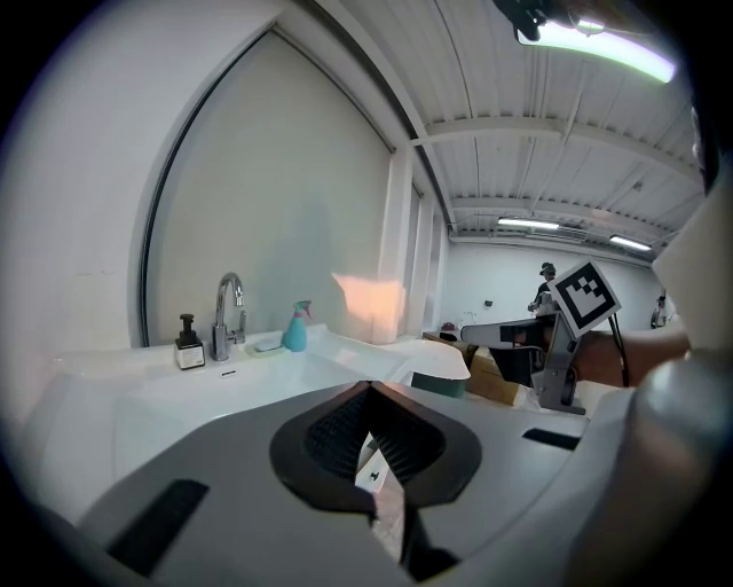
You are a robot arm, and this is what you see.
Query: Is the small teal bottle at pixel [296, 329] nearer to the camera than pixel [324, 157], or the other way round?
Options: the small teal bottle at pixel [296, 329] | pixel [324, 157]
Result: the small teal bottle at pixel [296, 329]
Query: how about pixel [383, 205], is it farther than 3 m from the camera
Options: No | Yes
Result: No
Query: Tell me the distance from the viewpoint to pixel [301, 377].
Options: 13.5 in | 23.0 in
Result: 23.0 in
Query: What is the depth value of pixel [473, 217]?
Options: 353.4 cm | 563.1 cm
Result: 353.4 cm
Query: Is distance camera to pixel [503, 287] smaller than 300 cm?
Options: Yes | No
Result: No
